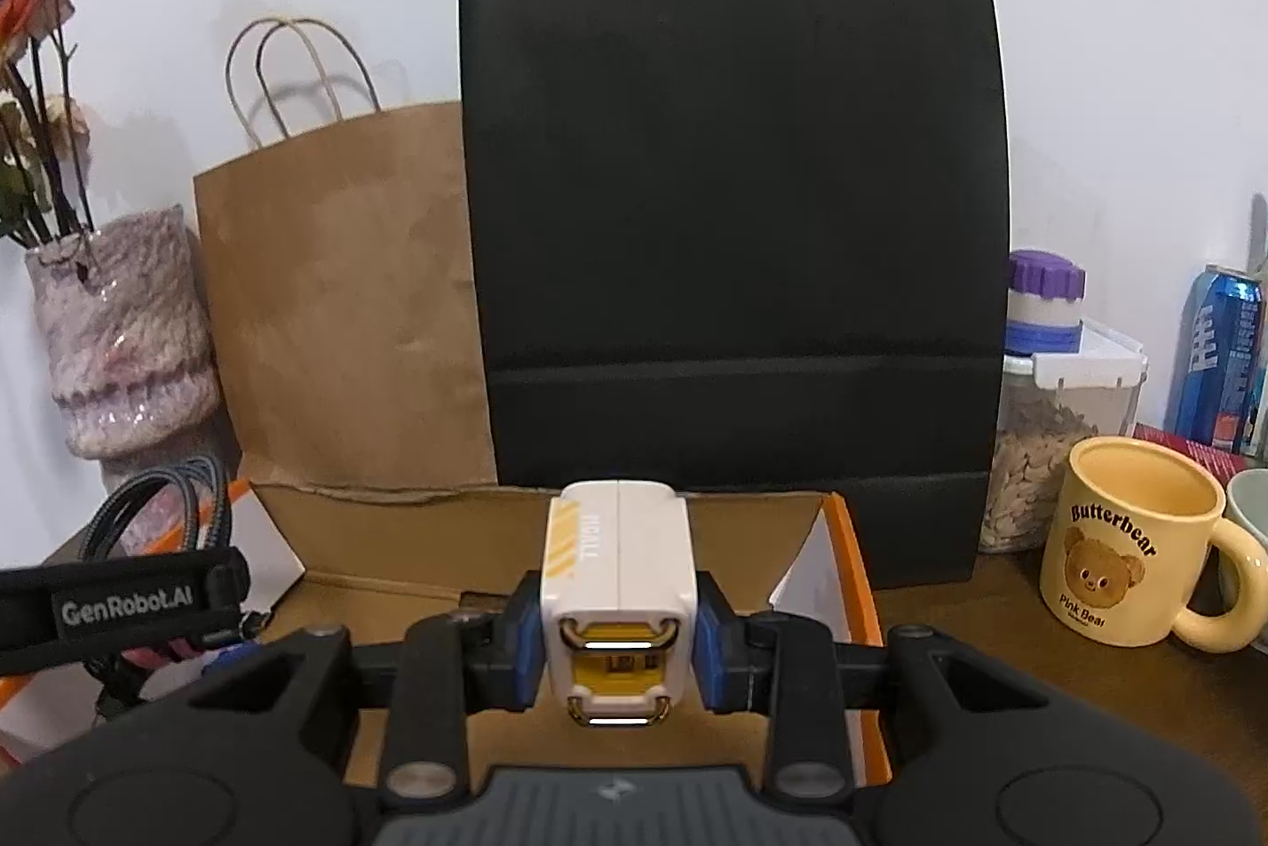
<question>Depth-wise, the black bag or the white charger: which comes first?</question>
<answer>white charger</answer>
<question>Measure the width of the white charger from the image. [centimeters]</question>
<answer>3.0</answer>
<question>how long the white charger is? [centimeters]</question>
<answer>5.5</answer>
<question>Not the pixel distance, the real one: how far is the white charger at (619, 564) from the black bag at (738, 159)? [centimeters]</question>
<answer>20.9</answer>
